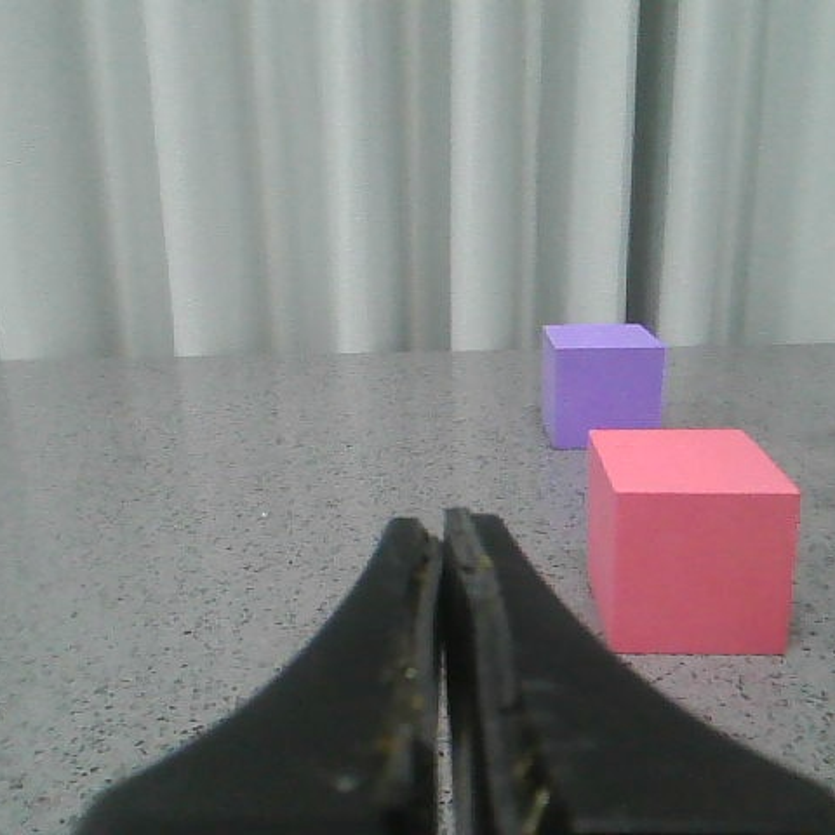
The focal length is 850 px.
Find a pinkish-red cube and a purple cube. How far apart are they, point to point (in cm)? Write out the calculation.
Pinkish-red cube: pixel (691, 505), depth ≈ 27.9 cm
Purple cube: pixel (602, 369), depth ≈ 47.5 cm
Offset across the image ≈ 4.7 cm
Depth offset = 47.5 - 27.9 = 19.6 cm
Total distance = sqrt(offset across the image^2 + depth offset^2) = sqrt(4.7^2 + 19.6^2) = 20.2 cm
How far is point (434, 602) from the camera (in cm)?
10.3
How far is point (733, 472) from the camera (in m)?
0.29
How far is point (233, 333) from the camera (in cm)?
73.1
